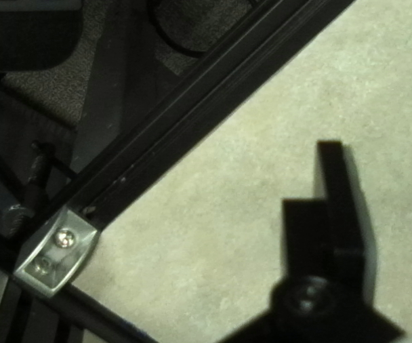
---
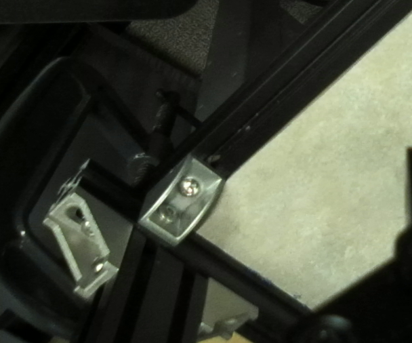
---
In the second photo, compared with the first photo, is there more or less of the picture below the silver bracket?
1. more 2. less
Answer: 1
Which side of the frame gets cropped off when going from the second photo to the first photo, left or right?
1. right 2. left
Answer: 2
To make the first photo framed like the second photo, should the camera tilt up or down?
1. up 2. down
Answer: 2
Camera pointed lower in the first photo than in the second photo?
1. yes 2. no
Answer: 2
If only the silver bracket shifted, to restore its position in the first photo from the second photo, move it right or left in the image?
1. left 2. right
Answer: 1
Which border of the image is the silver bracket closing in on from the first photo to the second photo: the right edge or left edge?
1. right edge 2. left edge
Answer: 1
